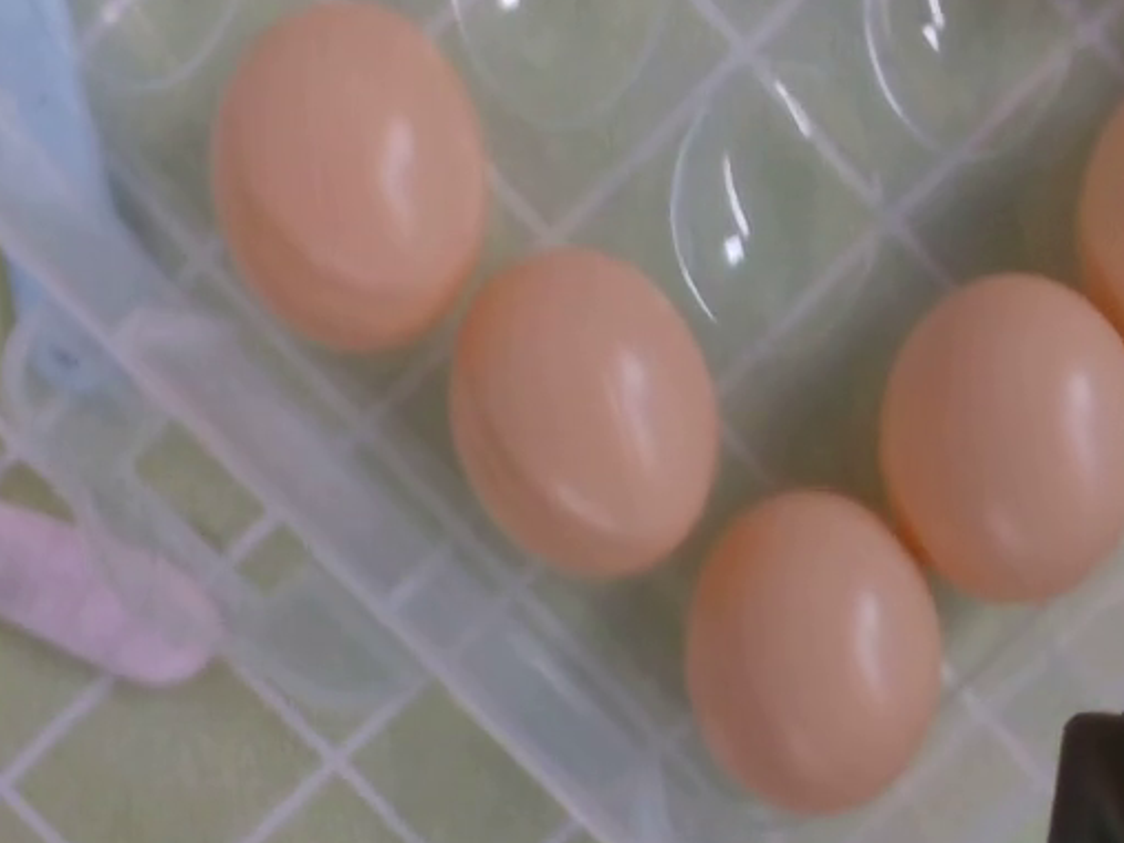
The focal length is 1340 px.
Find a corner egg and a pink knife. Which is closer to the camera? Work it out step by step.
Corner egg: at (813, 649), depth: about 22.2 cm
Pink knife: at (85, 596), depth: about 27.1 cm
Compare the depths: 22.2 < 27.1
Closer to the camera: corner egg
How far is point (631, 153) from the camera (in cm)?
26.0
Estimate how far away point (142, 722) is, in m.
0.277
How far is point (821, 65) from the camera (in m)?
0.259
